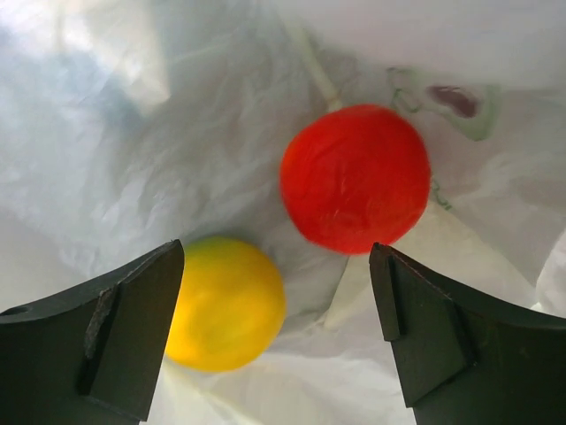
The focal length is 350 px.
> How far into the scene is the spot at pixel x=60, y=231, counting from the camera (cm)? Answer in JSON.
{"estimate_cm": 19.4}
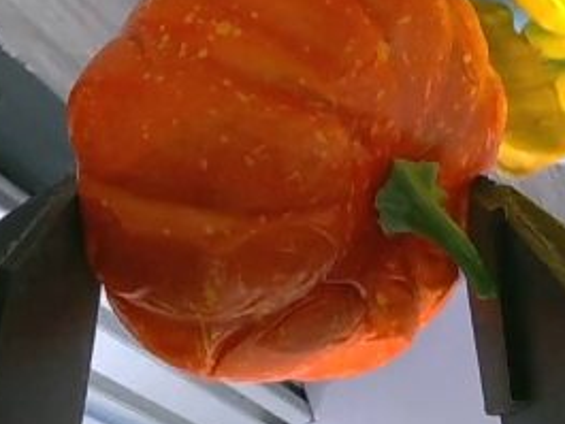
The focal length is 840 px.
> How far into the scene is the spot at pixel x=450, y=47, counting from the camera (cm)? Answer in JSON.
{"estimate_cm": 13.2}
